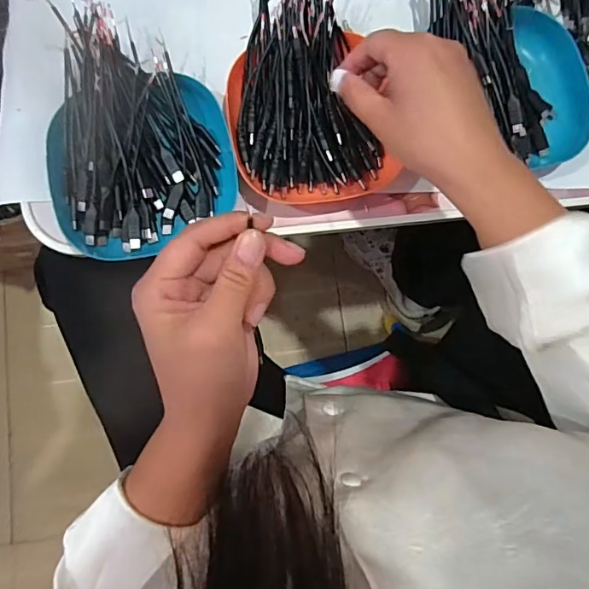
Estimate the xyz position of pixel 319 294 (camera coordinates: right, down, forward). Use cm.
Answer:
(4.5, -0.6, 92.1)

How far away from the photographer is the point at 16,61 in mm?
388

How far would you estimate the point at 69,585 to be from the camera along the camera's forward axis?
316 millimetres

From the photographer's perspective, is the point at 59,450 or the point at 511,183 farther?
the point at 59,450

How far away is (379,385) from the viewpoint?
63.9cm

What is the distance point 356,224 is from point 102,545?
0.902 feet

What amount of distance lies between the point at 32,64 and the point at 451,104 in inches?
13.45

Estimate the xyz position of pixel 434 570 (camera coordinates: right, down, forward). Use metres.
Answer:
(0.059, 0.115, 0.234)

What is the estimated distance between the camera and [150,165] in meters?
0.373

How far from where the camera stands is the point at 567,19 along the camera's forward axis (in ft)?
1.383

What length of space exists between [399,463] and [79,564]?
0.195m

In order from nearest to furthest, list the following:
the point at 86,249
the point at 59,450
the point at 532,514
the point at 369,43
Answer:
1. the point at 532,514
2. the point at 369,43
3. the point at 86,249
4. the point at 59,450

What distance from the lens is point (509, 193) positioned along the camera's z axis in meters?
0.291

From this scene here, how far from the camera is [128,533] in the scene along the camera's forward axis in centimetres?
30.1

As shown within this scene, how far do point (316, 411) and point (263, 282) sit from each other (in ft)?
0.355

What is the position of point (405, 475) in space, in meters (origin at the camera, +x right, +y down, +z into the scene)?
(0.057, 0.092, 0.279)

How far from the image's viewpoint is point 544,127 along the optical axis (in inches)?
16.34

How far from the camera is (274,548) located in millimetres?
248

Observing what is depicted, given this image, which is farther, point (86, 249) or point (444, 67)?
point (86, 249)

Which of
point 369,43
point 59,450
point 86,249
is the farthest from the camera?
point 59,450

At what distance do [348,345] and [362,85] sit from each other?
0.642 meters

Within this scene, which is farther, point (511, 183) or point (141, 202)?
point (141, 202)
